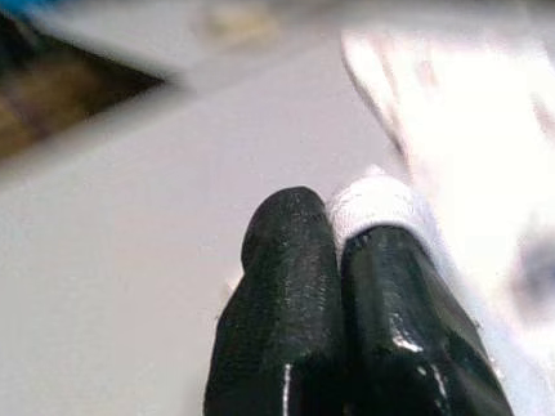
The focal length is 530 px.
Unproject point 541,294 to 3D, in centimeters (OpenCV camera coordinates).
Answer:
(12.2, 4.0, 24.3)

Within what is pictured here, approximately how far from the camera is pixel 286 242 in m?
0.072

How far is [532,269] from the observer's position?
0.254 metres

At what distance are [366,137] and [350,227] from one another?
37.1cm

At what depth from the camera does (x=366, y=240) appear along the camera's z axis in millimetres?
74

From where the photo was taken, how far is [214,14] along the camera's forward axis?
0.815 metres

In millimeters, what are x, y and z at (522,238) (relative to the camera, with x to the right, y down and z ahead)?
(126, 16, 268)

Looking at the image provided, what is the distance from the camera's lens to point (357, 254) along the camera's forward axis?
7.3 cm

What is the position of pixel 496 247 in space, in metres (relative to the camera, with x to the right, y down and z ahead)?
(0.113, 0.021, 0.269)

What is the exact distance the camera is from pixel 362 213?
82 mm

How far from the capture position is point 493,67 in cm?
46.0

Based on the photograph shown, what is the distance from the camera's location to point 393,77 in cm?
48.9

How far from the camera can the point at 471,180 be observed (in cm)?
31.5

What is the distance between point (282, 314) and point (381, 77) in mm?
467
